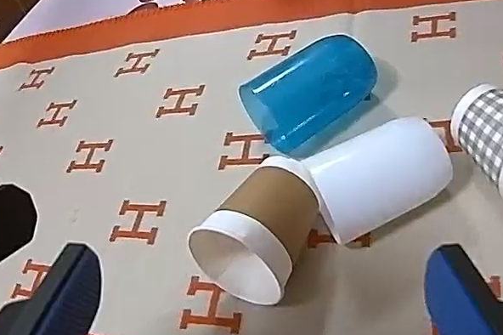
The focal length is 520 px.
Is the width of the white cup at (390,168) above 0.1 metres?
no
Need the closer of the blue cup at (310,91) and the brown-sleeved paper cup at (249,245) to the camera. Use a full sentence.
Comparing how far the blue cup at (310,91) and the brown-sleeved paper cup at (249,245) are from the camera, the nearer is the brown-sleeved paper cup.
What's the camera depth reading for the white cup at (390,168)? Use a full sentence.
Looking through the camera, the white cup at (390,168) is about 0.328 metres away.
